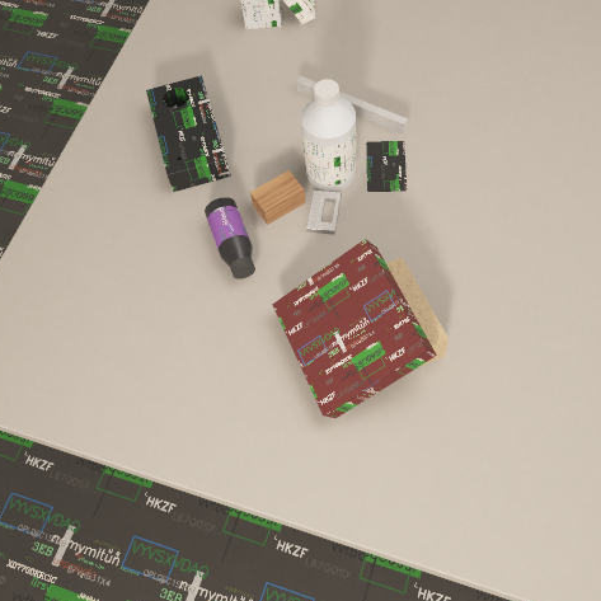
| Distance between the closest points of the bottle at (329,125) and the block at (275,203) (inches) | 0.9 inches |
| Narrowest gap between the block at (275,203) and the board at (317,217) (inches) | 0.3 inches |
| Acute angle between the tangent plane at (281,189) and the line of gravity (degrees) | 90° |
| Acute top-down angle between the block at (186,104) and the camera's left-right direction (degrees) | 74° |
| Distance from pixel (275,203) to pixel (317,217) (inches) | 2.3 inches |
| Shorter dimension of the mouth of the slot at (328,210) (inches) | 0.6 inches |
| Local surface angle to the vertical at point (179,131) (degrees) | 90° |
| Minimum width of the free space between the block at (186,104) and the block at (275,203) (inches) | 2.4 inches |
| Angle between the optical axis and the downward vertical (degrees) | 28° |
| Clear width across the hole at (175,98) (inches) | 1.5 inches |
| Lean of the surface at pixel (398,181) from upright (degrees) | 90° |
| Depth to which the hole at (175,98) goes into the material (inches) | 1.3 inches |
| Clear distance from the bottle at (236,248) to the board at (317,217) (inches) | 3.0 inches |
